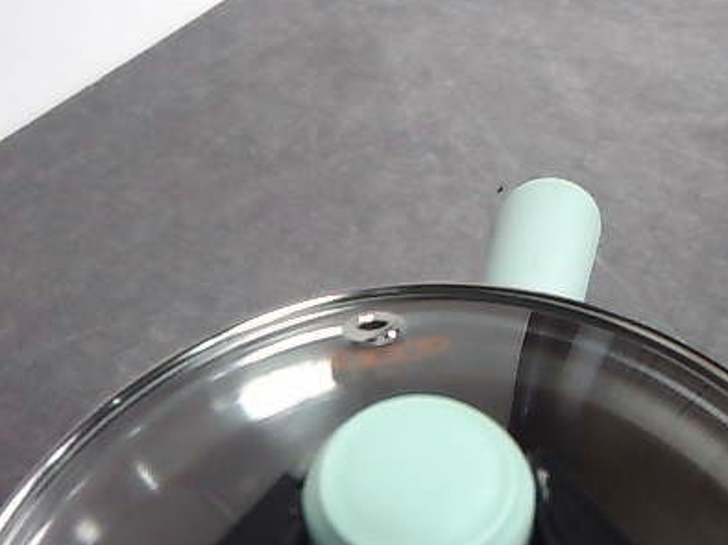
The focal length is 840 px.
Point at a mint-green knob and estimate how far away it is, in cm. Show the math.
Location: (420, 486)
Edge pixels: (305, 511), (533, 511)
Apparent span = 533 - 305 = 228 px
True span ≈ 2.8 cm
Distance from the camera = focal length * true span / apparent span = 840 * 2.8 / 228 = 10.3 cm
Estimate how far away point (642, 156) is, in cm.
47.5
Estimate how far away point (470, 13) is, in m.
0.611
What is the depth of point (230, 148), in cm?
49.5
